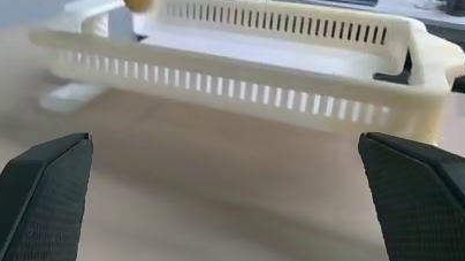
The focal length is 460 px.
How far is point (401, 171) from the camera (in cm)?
8.2
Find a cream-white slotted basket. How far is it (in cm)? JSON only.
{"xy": [289, 69], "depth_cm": 30.6}
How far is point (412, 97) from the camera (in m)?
0.280
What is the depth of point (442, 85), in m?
0.287
